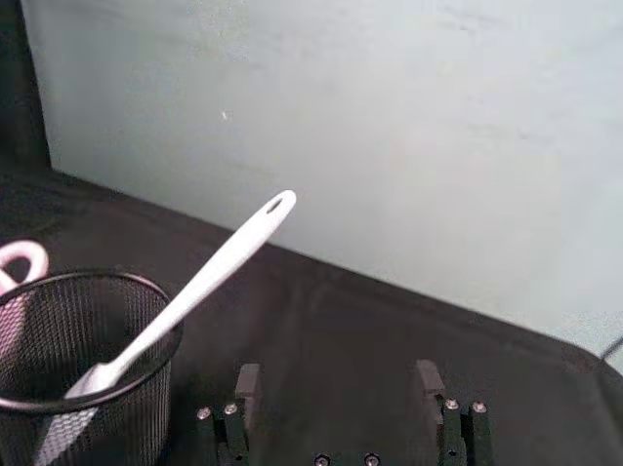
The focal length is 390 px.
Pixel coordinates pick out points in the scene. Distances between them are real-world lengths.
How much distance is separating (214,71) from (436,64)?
381 millimetres

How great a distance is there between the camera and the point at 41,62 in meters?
0.77

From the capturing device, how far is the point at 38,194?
17.43 inches

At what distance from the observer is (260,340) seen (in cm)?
33.0

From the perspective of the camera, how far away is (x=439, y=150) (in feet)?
2.12

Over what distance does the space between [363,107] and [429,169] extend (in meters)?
0.15

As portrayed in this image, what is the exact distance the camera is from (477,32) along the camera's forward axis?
1.835 feet

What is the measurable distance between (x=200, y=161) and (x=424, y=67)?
0.45 meters

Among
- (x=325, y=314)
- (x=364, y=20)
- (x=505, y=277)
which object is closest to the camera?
(x=325, y=314)

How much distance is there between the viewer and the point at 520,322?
757 mm

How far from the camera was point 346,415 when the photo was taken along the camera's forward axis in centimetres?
28.7

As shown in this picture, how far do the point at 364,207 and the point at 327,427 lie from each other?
1.637ft

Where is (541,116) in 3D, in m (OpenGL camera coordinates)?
(0.352, 0.179, -0.585)

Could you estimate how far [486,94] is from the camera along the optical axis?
1.939ft

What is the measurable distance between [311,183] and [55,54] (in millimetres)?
571

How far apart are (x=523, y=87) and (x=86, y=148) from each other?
33.59 inches

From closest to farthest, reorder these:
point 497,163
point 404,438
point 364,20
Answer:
point 404,438
point 364,20
point 497,163

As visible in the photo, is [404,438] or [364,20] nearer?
[404,438]

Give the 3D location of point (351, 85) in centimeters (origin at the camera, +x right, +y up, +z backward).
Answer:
(6.6, 24.6, -63.7)

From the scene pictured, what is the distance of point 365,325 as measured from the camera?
37.0cm

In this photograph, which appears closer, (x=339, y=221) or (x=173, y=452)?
(x=173, y=452)

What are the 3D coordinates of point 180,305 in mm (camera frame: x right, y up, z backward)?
(-63, -35, -183)
